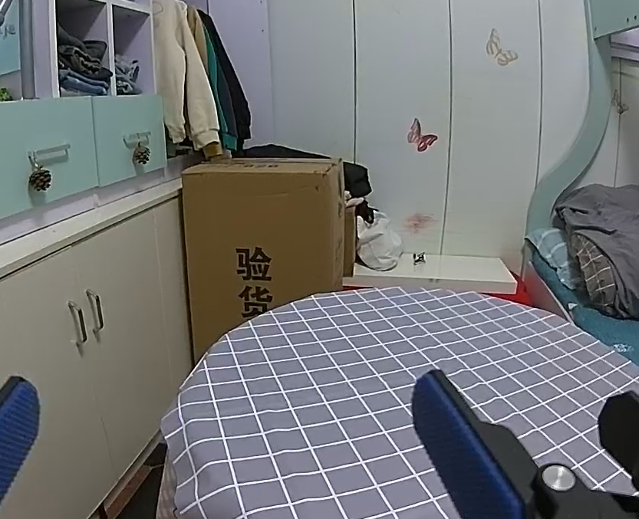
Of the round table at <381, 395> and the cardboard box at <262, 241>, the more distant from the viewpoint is the cardboard box.
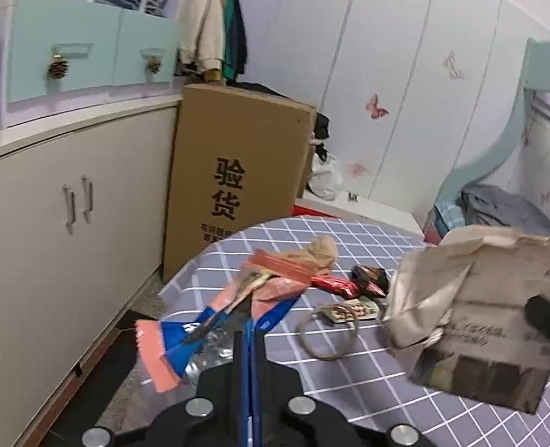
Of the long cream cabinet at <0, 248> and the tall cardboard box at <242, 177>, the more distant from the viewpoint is the tall cardboard box.
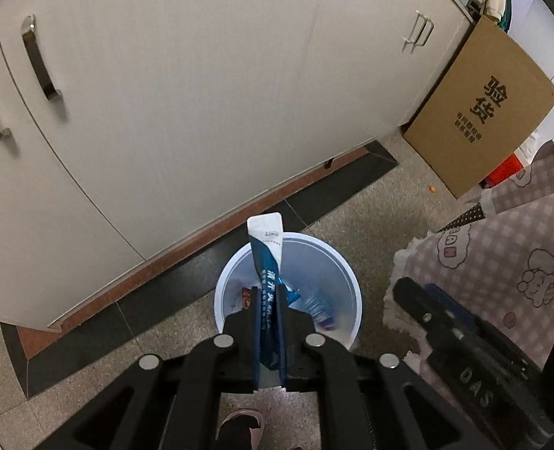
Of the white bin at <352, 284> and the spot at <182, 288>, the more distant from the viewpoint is the spot at <182, 288>.
